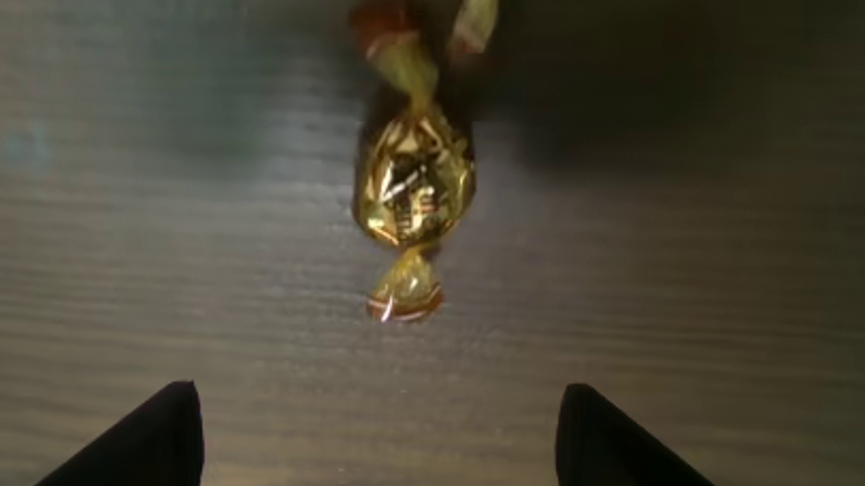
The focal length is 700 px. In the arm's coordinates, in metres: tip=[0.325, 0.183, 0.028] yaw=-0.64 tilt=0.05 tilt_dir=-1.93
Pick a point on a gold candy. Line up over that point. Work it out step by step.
Gold candy: at (416, 186)
Spot straight below the gripper: (388, 261)
Error right in the picture ≈ 0.004 m
Error up in the picture ≈ 0.016 m
Picture right, in the arm's axes = (cos(yaw), sin(yaw)) = (cos(-0.64), sin(-0.64)) = (0.802, -0.597)
Picture up, in the arm's axes = (-sin(yaw), cos(yaw)) = (0.597, 0.802)
Move = error right × picture right + error up × picture up = 0.004 × (0.802, -0.597) + 0.016 × (0.597, 0.802) = (0.013, 0.010) m
Goal = tip + move = (0.325, 0.183) + (0.013, 0.010) = (0.338, 0.193) m
Length of the move = √(0.013² + 0.010²) = 0.016 m
Lined up before the move (within 0.02 m)? 0.016 < 0.02, so yes
